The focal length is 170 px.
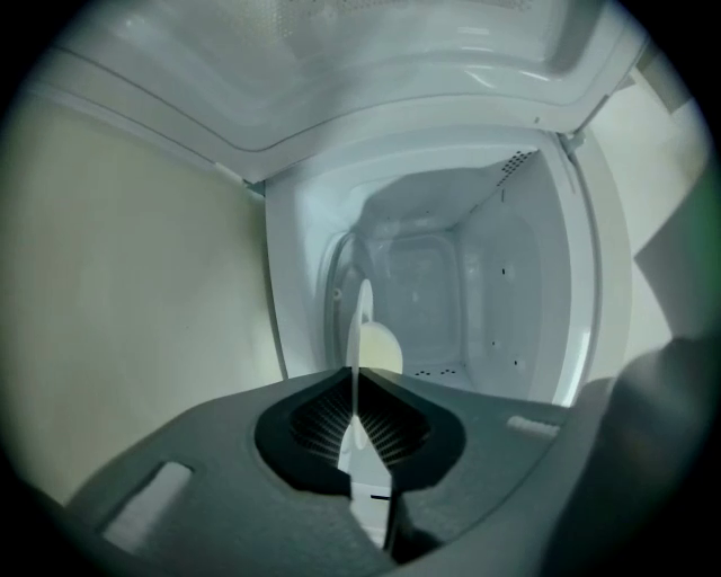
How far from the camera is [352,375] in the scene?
0.099 meters

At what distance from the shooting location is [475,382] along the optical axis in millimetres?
241

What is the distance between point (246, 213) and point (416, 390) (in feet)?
0.543

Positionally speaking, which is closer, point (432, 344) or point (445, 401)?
point (445, 401)

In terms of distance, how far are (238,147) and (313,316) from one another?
0.391 ft

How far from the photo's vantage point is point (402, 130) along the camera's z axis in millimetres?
74

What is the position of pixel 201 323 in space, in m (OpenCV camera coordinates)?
(-0.092, 0.023, 0.078)

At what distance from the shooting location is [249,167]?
0.287ft

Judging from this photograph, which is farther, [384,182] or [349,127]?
[384,182]

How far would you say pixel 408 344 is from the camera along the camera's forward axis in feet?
1.131

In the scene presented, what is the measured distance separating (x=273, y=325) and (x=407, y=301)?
0.275 metres

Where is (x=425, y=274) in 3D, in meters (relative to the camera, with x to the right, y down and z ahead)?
(0.140, -0.024, 0.337)

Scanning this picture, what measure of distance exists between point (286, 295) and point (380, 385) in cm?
8.4

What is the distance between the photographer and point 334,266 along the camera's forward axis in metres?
0.148

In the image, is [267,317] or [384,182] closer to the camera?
[267,317]

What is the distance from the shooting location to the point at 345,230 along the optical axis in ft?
0.626

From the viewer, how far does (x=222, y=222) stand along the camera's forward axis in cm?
9.5

